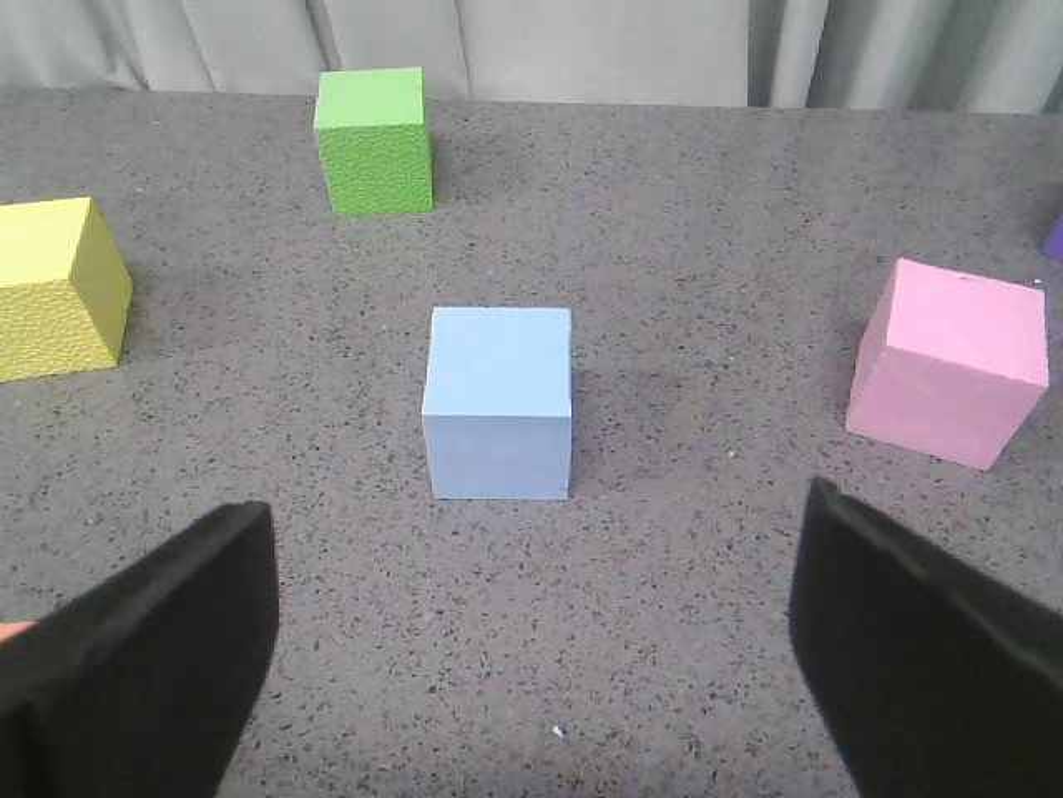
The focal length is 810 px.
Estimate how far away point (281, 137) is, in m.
0.558
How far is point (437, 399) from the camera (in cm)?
32.0
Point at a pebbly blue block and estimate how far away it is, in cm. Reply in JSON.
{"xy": [495, 411], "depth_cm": 31.6}
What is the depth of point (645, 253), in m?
0.473
